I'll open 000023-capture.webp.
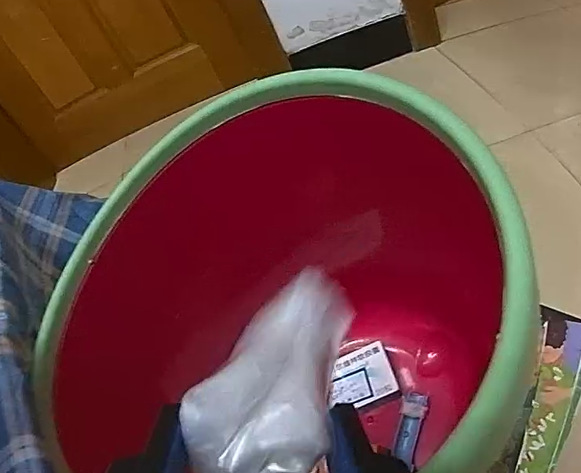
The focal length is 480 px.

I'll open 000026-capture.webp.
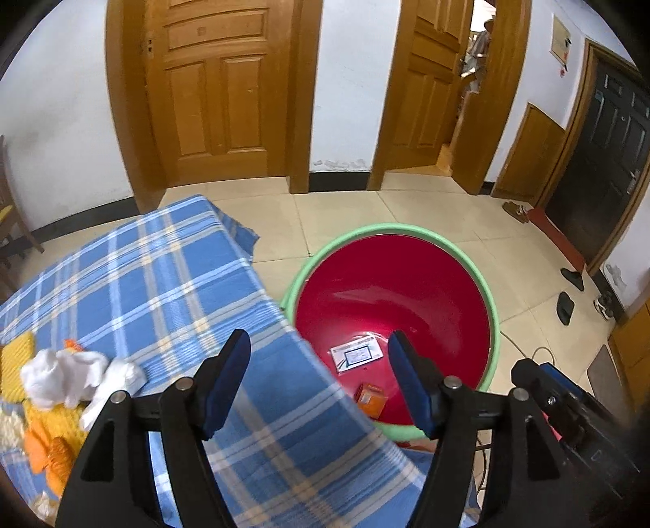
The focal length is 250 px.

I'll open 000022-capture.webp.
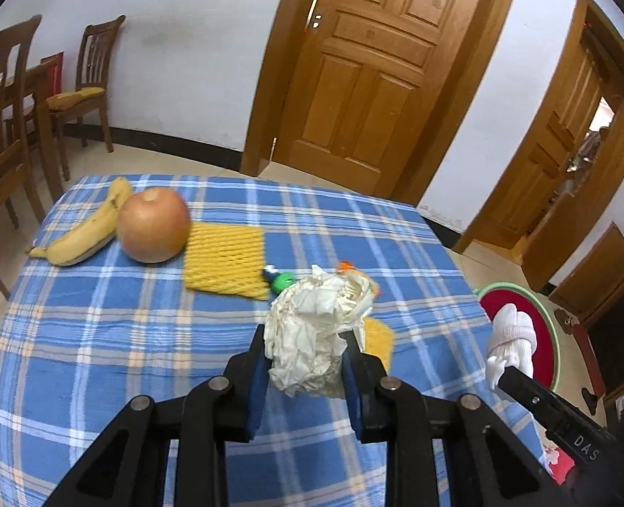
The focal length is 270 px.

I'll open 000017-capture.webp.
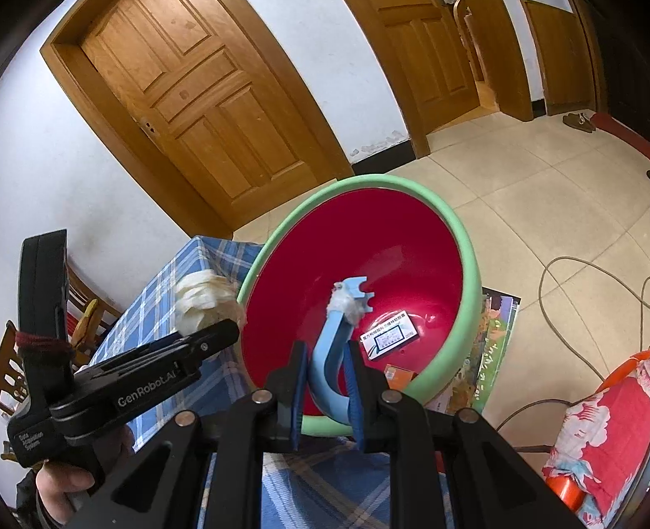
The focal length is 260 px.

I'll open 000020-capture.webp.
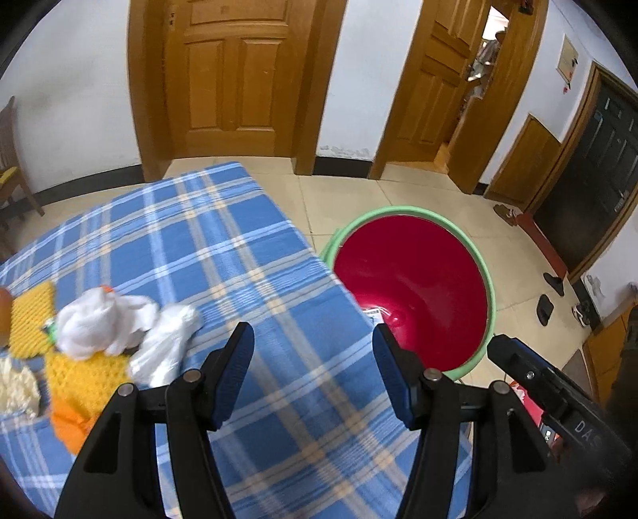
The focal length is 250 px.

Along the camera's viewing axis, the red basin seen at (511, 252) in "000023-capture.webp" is 15.4 cm out.
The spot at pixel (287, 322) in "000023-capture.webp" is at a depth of 12.6 cm.
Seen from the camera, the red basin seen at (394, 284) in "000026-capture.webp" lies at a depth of 36.7 cm.
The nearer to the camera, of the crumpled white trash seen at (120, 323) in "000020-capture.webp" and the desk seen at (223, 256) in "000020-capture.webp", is the crumpled white trash.
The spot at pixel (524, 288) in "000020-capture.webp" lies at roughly 109.6 cm from the camera.
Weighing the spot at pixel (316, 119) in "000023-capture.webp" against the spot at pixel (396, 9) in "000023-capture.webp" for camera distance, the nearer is the spot at pixel (316, 119) in "000023-capture.webp".
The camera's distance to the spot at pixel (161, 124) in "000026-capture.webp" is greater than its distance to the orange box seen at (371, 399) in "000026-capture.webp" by 65.3 cm.
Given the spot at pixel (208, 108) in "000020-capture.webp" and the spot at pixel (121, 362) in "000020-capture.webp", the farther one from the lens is the spot at pixel (208, 108) in "000020-capture.webp".
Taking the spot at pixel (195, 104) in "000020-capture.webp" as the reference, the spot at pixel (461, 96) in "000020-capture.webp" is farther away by 33.3 cm.
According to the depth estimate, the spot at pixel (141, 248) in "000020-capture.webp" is 21.3 cm from the camera.
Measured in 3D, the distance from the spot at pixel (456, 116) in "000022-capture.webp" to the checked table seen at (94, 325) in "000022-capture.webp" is 139.7 cm.
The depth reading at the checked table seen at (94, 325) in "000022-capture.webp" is 15.8 cm.
